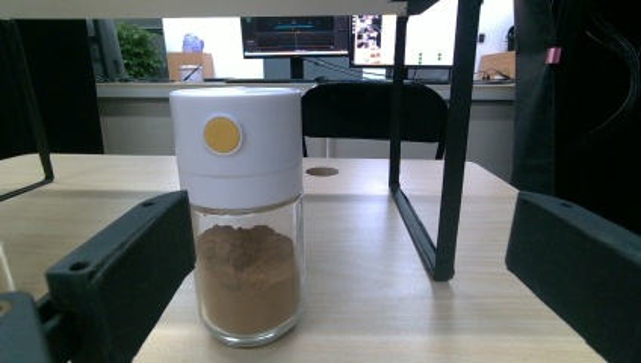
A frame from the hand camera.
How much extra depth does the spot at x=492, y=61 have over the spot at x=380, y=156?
about 0.36 m
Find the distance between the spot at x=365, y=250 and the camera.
about 0.27 m
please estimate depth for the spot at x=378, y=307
about 0.20 m
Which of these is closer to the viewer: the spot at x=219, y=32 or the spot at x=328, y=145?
the spot at x=328, y=145
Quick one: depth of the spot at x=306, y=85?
about 1.56 m
